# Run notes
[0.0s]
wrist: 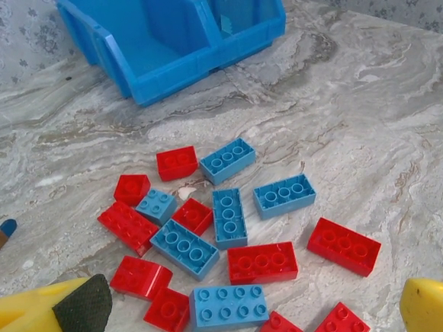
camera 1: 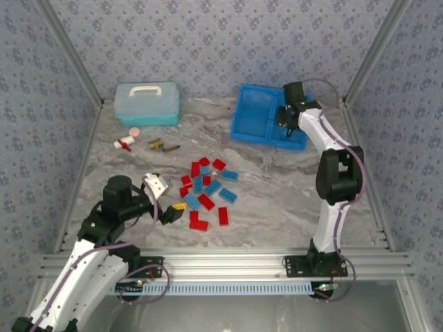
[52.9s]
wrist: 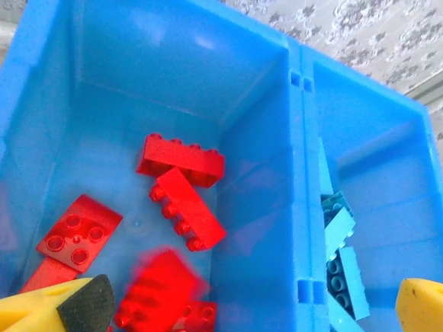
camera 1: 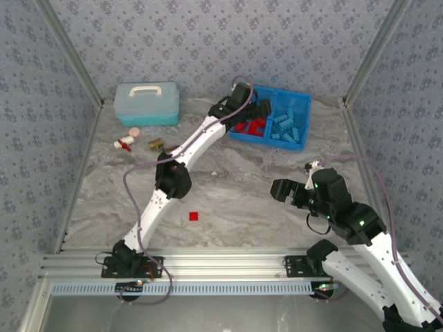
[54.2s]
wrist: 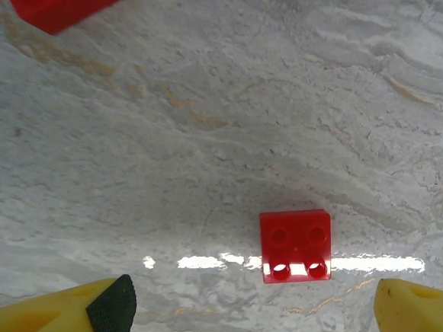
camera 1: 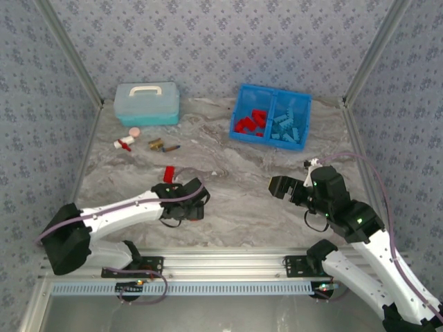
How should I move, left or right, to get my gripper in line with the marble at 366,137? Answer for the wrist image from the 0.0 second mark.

right

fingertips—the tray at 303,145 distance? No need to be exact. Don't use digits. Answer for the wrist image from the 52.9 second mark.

eleven centimetres

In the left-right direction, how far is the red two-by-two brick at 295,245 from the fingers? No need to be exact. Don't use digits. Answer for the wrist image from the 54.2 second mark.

two centimetres right

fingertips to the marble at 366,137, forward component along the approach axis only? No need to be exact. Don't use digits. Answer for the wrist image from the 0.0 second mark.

thirty-three centimetres

